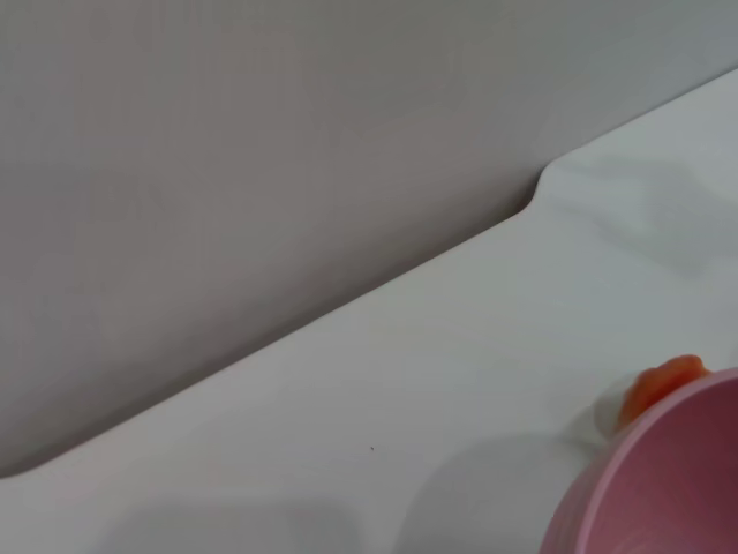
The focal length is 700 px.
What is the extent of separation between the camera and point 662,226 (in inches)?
17.06

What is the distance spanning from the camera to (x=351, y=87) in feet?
1.01

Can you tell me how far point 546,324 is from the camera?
37.4 cm

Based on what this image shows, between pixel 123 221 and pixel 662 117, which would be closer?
pixel 123 221

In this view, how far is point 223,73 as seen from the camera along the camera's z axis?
0.26 meters

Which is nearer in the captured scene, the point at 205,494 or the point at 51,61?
the point at 51,61

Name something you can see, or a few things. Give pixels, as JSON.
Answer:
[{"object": "pink bowl", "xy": [663, 473]}]

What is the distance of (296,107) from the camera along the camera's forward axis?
29.5 centimetres

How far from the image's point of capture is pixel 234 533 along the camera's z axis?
28.7 centimetres

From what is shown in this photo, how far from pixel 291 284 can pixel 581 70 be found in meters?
0.22

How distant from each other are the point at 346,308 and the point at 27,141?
0.19 meters

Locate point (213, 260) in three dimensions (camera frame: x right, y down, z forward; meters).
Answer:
(-0.068, -0.009, 0.326)

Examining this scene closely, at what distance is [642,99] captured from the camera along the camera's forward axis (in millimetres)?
504

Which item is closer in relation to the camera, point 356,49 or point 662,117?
point 356,49

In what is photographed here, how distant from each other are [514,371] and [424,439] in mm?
62

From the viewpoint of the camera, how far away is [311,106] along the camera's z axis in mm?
300

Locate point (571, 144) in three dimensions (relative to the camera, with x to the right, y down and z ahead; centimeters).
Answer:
(14.2, -9.2, 47.9)

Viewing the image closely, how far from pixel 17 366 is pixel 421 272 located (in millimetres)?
209
